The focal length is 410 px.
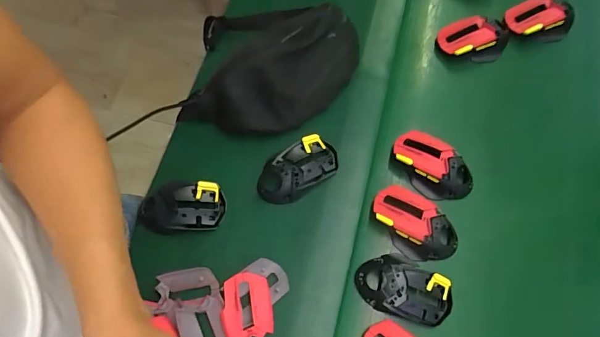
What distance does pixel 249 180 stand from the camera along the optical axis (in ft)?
1.86

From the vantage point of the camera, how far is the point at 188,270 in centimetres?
51.9

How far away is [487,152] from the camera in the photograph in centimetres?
62.4

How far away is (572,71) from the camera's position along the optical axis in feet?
2.13

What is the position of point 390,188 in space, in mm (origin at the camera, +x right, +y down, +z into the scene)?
(123, 27, 555)

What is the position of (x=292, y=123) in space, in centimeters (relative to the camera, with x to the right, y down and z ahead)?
(-1.0, -6.5, 58.3)

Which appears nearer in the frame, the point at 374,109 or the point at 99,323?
the point at 99,323

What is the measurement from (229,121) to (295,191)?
143 mm

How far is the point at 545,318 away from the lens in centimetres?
52.3

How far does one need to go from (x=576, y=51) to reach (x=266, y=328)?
0.64 m

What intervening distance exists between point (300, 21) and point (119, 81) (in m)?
1.13

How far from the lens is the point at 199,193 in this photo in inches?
21.51

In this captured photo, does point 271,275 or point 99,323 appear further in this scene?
point 271,275

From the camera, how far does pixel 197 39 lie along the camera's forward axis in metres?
1.42

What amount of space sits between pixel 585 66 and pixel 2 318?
0.81 metres

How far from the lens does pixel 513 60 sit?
0.65 metres

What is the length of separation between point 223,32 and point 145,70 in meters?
0.96

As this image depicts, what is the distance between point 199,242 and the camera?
54.7 cm

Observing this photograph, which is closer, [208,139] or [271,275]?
[271,275]

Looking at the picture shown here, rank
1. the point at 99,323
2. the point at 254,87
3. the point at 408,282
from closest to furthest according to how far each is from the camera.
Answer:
1. the point at 99,323
2. the point at 408,282
3. the point at 254,87

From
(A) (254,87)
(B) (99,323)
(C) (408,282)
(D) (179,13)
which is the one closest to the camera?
(B) (99,323)

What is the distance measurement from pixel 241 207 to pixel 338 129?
17.8 centimetres

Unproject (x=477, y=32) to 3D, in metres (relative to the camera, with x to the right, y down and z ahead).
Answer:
(0.270, -0.207, 0.621)
